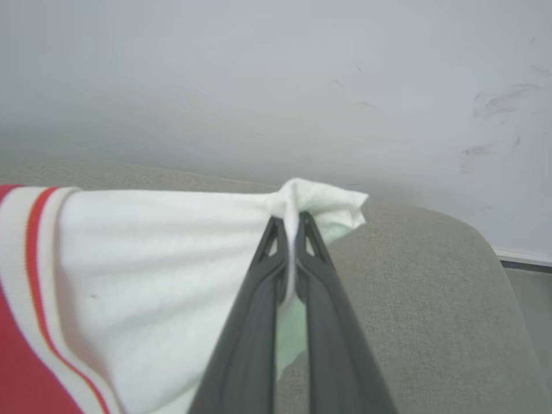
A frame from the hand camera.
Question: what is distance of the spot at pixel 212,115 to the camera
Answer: ~46.6 cm

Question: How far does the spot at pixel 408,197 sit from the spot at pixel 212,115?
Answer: ~41.4 cm

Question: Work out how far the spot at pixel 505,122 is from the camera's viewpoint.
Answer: ~40.9 cm

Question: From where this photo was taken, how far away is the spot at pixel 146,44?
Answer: ~38.8 cm

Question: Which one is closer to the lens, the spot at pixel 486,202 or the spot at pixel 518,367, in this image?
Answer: the spot at pixel 518,367

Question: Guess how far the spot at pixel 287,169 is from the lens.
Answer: ~54.3 cm

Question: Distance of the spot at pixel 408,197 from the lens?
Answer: ~57.0 cm

